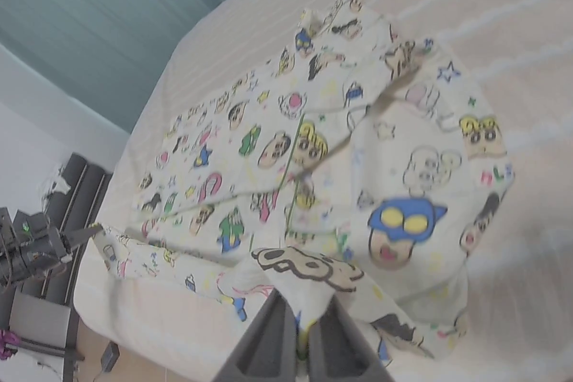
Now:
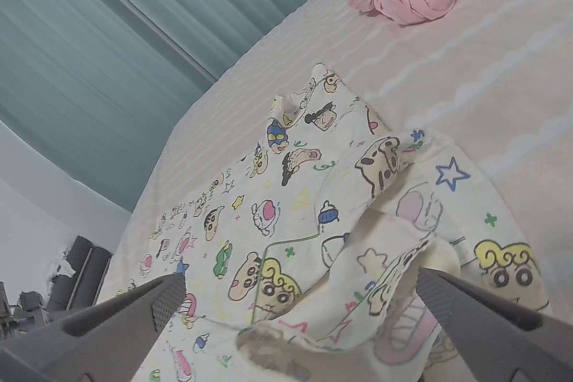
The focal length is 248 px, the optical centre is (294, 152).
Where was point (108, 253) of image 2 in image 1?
[103, 169]
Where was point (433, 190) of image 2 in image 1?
[434, 82]
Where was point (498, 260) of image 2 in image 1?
[475, 128]
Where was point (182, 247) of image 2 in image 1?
[203, 138]
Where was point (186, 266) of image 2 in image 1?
[210, 152]
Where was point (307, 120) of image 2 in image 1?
[333, 30]
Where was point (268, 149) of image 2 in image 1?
[295, 53]
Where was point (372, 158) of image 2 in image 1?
[393, 52]
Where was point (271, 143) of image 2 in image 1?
[298, 47]
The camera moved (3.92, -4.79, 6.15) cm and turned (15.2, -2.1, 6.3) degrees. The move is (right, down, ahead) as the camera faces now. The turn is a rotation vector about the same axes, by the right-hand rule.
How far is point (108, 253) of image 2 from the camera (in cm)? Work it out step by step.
Match in image 1: (103, 169)
Lens distortion: too large to triangulate
Depth ≈ 168.9 cm
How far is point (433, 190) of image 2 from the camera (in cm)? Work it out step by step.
Match in image 1: (434, 82)
Lens distortion: too large to triangulate
Depth ≈ 15.1 cm
